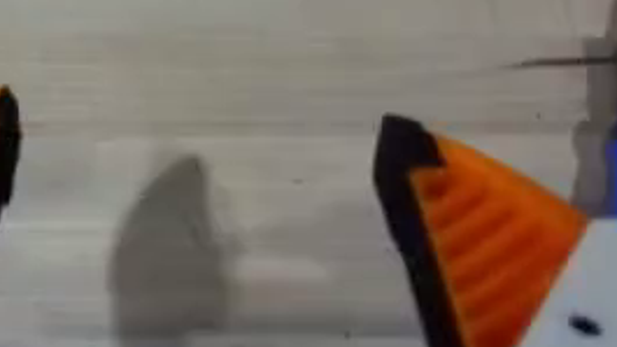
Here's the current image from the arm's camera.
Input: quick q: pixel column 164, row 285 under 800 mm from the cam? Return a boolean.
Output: true
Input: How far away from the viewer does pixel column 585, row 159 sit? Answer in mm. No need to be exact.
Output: 401
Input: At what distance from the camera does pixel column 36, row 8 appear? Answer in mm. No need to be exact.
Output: 386
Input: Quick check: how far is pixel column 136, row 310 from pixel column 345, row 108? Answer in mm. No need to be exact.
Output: 130
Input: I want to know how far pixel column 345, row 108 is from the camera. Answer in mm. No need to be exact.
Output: 394
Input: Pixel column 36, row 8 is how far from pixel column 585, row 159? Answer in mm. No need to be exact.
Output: 260
